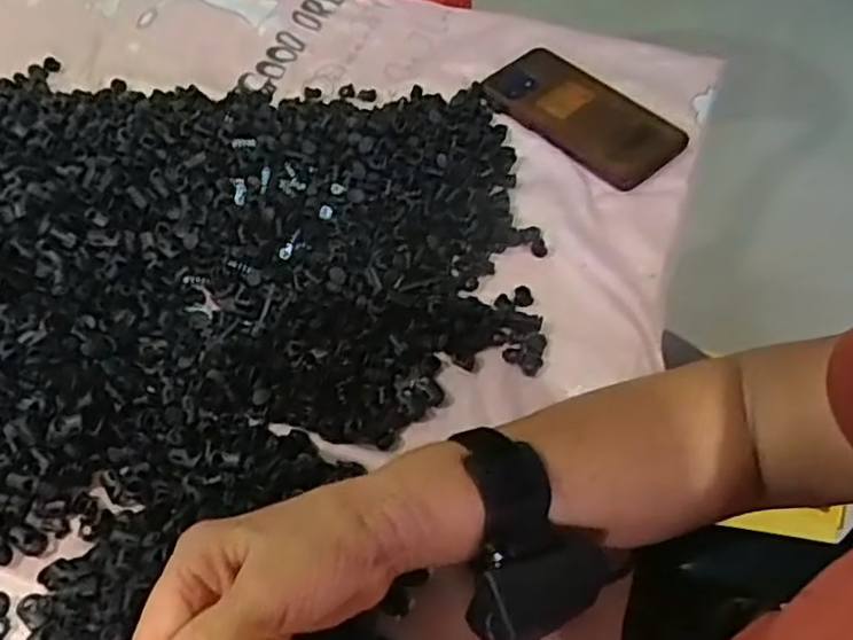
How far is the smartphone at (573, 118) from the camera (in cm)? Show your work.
Opposite edges: (502, 67), (663, 166)
True size across the line of sight ≈ 15.2 cm
Apparent size = √((663 - 502)² + (166 - 67)²) = 189 px
Focal length ≈ 740 px
Distance from the camera = focal length · true size / apparent size = 740 · 15.2 / 189 = 59.5 cm
